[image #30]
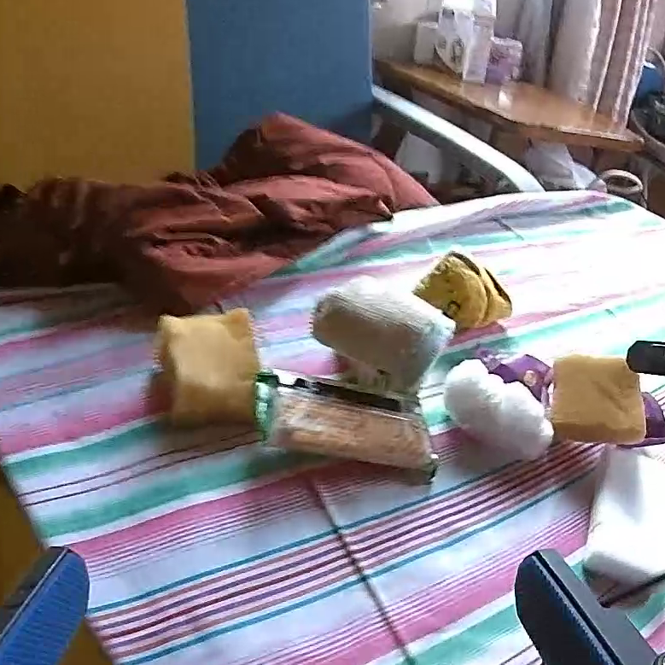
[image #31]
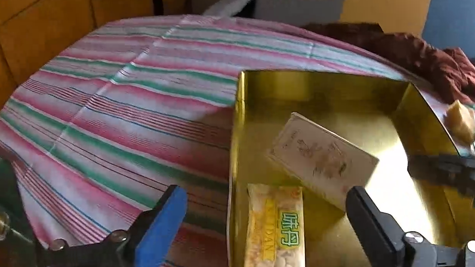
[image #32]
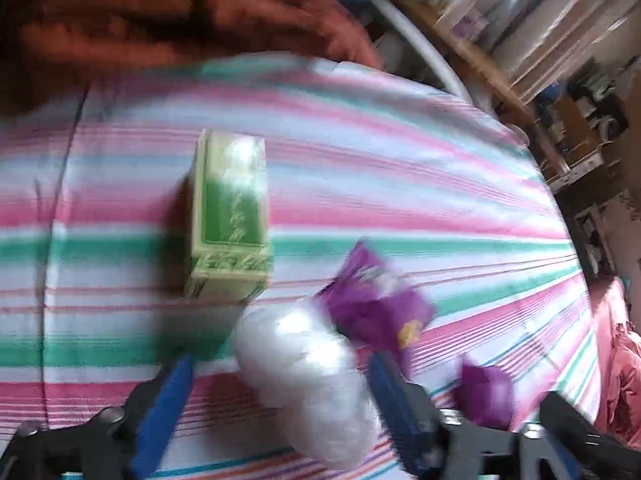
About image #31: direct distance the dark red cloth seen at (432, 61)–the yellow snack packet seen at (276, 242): 48.1 centimeters.
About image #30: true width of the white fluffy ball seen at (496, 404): 4.4 centimeters.
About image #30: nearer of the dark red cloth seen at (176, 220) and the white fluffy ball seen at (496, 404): The white fluffy ball.
